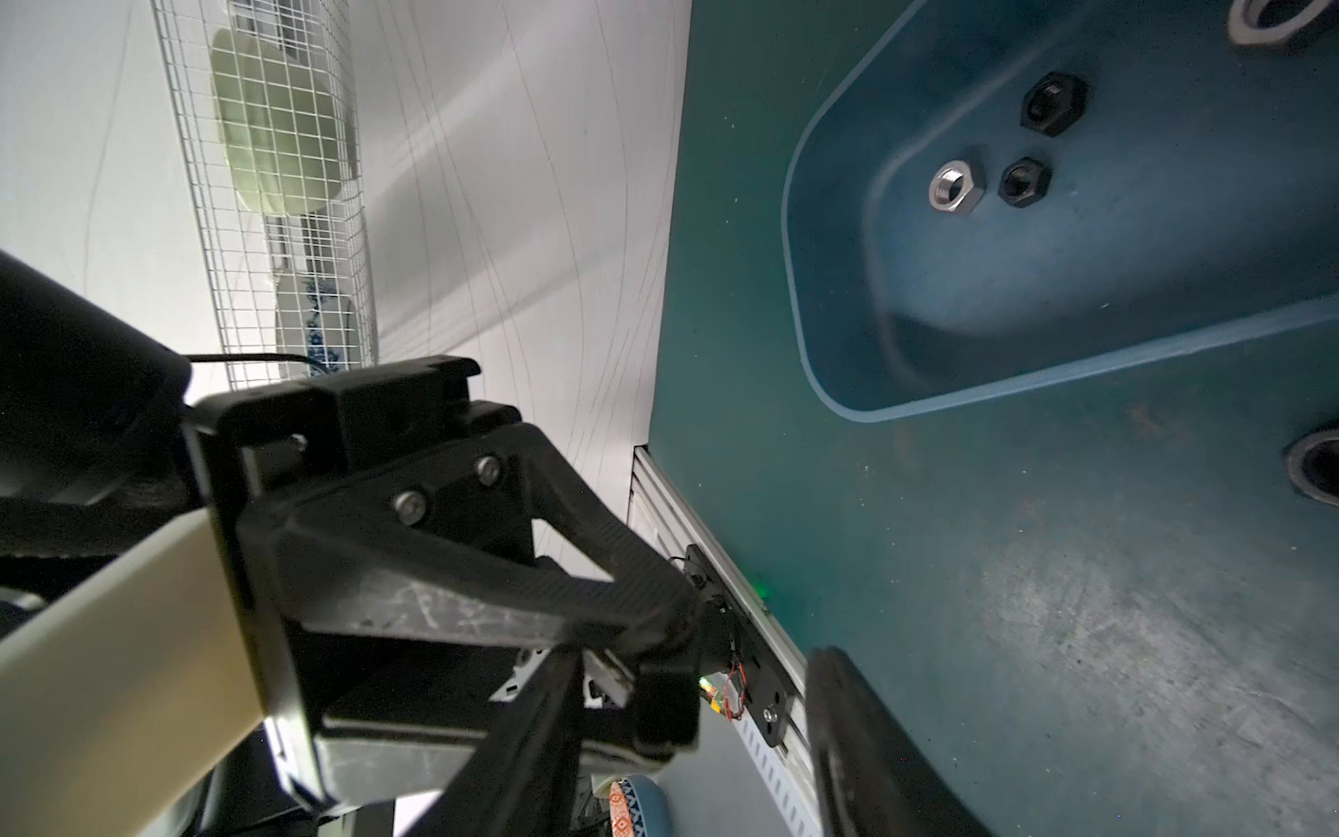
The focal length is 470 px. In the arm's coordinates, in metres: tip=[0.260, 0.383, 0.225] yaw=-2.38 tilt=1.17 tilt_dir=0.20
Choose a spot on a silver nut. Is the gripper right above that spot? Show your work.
Silver nut: at (955, 184)
Spot straight below the gripper: (1153, 558)
Offset right in the image ~ -0.068 m
Offset up in the image ~ 0.172 m
Image right, in the arm's axes = (cos(yaw), sin(yaw)) = (cos(-2.38), sin(-2.38)) = (-0.724, -0.690)
Image up, in the arm's axes = (-sin(yaw), cos(yaw)) = (0.690, -0.724)
Move = offset right * image right + offset up * image up = -0.068 * (-0.724, -0.690) + 0.172 * (0.690, -0.724) = (0.168, -0.078) m
Target = tip + move = (0.260, 0.383) + (0.168, -0.078) = (0.428, 0.305) m
Length of the move = sqrt(0.168**2 + (-0.078)**2) = 0.185 m
Lined up (within 0.02 m)? 0.185 >= 0.02, so no
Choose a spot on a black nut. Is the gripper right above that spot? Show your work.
Black nut: at (1053, 102)
Spot straight below the gripper: (1153, 558)
Offset right in the image ~ -0.021 m
Offset up in the image ~ 0.186 m
Image right, in the arm's axes = (cos(yaw), sin(yaw)) = (cos(-2.38), sin(-2.38)) = (-0.724, -0.690)
Image up, in the arm's axes = (-sin(yaw), cos(yaw)) = (0.690, -0.724)
Move = offset right * image right + offset up * image up = -0.021 * (-0.724, -0.690) + 0.186 * (0.690, -0.724) = (0.144, -0.120) m
Target = tip + move = (0.260, 0.383) + (0.144, -0.120) = (0.404, 0.263) m
Length of the move = sqrt(0.144**2 + (-0.120)**2) = 0.187 m
Lined up (within 0.02 m)? 0.187 >= 0.02, so no
